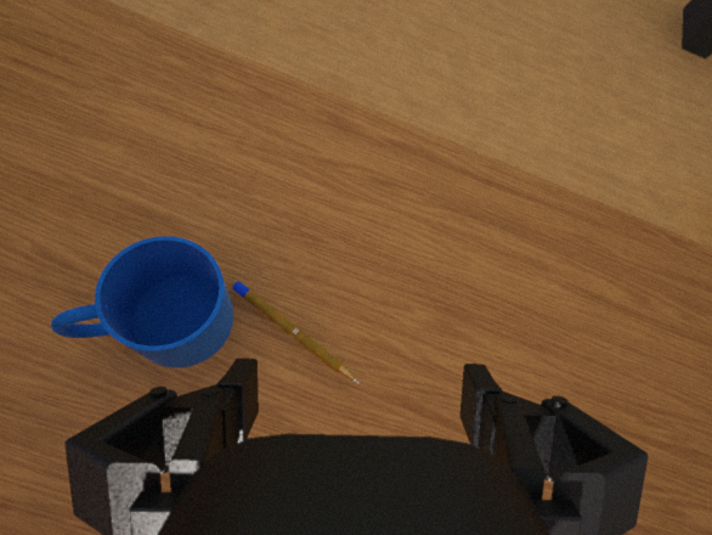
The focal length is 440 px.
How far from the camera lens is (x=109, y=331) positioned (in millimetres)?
287

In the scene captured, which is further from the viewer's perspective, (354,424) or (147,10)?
(147,10)

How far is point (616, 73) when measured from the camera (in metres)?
1.945

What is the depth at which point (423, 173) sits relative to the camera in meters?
0.463

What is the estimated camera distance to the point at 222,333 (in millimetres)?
347

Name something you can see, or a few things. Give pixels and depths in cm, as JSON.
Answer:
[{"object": "mug", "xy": [158, 303], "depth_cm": 36.9}, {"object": "pen", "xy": [292, 330], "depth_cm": 37.4}]

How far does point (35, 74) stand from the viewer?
1.407 ft

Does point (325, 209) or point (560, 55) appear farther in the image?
point (560, 55)

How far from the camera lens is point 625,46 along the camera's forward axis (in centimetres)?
202.2

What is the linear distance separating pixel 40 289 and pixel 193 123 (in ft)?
0.655

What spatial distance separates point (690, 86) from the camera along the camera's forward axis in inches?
78.73

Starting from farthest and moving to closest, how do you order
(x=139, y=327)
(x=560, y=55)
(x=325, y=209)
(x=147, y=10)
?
(x=560, y=55) → (x=147, y=10) → (x=325, y=209) → (x=139, y=327)

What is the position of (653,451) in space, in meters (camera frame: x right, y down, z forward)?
(0.269, 0.167, 0.397)

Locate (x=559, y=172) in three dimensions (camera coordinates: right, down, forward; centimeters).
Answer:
(78.7, -36.9, 168.8)

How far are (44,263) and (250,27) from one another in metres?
1.606

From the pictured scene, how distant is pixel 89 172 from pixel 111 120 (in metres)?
0.058

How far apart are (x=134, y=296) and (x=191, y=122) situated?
18.6 centimetres

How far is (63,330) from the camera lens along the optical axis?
12.07 inches
